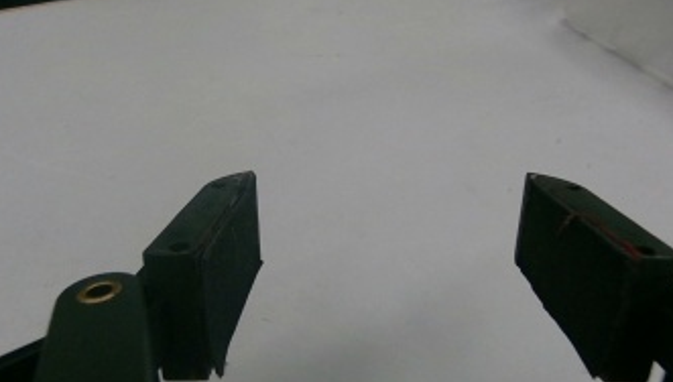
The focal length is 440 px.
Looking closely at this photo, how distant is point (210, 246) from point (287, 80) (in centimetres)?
23.1

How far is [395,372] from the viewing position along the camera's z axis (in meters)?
0.159

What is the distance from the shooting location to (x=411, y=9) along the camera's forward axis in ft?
1.195

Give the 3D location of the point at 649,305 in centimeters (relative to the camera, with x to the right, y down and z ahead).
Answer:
(5.1, 1.9, 7.1)

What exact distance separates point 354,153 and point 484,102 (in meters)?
0.096

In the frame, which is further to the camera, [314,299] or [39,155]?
[39,155]

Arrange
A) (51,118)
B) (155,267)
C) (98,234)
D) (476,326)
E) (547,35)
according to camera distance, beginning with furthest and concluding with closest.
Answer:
(547,35), (51,118), (98,234), (476,326), (155,267)

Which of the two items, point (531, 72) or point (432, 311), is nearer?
point (432, 311)

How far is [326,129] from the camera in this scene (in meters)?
0.253

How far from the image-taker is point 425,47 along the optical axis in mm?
320

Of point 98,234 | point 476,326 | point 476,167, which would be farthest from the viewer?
point 476,167

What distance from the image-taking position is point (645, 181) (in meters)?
0.225

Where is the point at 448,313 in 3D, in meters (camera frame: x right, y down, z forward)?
(0.044, 0.048, 0.174)

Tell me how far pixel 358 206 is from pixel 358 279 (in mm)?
40

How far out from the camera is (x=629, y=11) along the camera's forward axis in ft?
0.957

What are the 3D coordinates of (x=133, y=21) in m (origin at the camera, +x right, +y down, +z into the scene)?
(-0.158, -0.133, 0.343)

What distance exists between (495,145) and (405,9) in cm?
17.7

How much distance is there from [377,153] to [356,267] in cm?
7.4

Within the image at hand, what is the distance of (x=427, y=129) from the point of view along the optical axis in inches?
9.99

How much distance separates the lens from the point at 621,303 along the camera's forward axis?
0.236ft

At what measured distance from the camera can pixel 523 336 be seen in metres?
0.167

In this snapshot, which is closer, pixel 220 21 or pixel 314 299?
pixel 314 299

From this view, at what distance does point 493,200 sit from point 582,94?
12.5 centimetres
